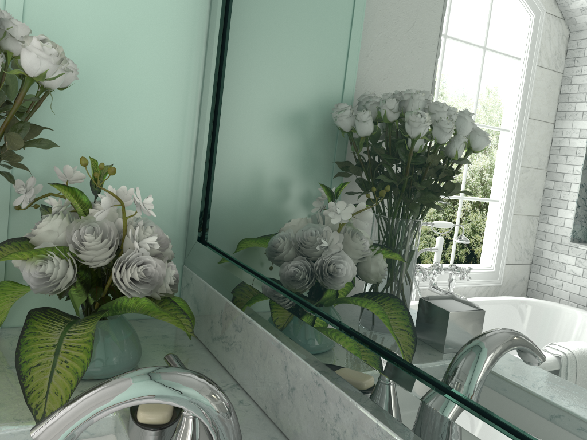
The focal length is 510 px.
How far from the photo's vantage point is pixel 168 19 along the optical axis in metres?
1.15

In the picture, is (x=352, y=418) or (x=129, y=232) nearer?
(x=352, y=418)

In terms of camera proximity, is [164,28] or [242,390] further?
[164,28]

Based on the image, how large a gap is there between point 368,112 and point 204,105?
595mm

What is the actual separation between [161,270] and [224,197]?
0.81 feet

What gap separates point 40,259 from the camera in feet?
2.70

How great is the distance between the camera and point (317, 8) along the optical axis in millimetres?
804

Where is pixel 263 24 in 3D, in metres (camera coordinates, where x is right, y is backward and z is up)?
(-0.06, -0.97, 0.33)

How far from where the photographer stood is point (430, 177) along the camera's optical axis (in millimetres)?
576

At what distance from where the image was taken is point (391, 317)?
0.62m

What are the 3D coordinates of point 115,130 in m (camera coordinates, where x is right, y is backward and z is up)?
(-0.40, -1.13, 0.15)

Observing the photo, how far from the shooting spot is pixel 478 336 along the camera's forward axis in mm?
507

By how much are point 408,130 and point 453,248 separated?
0.16m

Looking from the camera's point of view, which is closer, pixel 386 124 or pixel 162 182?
pixel 386 124

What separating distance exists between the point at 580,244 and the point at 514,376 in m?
0.14

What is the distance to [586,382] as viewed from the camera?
41 centimetres

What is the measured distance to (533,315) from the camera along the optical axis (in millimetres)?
457

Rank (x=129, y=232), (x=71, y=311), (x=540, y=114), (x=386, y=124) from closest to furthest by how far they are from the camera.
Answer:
(x=540, y=114) → (x=386, y=124) → (x=129, y=232) → (x=71, y=311)

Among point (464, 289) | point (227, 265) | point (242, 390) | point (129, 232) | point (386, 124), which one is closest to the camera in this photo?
point (464, 289)

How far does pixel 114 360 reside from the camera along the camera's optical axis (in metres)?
0.90

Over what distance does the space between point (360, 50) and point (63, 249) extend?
57 cm

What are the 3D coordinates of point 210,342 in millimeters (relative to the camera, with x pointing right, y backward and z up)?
(-174, -1069, -304)

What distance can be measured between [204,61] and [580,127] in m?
0.93
